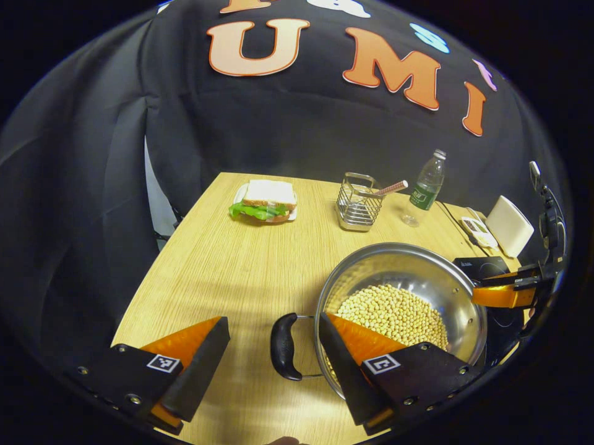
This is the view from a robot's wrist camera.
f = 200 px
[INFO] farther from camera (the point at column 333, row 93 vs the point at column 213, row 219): The point at column 333, row 93
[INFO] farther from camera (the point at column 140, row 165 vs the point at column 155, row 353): The point at column 140, row 165
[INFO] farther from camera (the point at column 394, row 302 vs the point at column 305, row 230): The point at column 305, row 230
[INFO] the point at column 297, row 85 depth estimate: 45.8 cm
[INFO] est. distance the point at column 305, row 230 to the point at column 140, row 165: 58.1 cm
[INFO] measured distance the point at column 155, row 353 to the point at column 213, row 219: 33.9 cm
